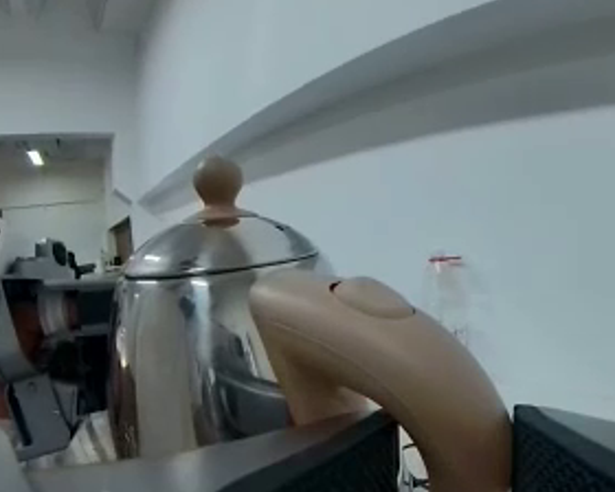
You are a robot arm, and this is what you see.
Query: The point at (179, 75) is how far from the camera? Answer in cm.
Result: Depth: 186.1 cm.
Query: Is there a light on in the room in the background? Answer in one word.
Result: Yes
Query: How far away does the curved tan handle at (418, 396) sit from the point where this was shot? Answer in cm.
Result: The curved tan handle at (418, 396) sits about 7.6 cm away.
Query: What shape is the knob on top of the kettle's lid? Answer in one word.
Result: Round
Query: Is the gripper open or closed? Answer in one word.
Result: Open
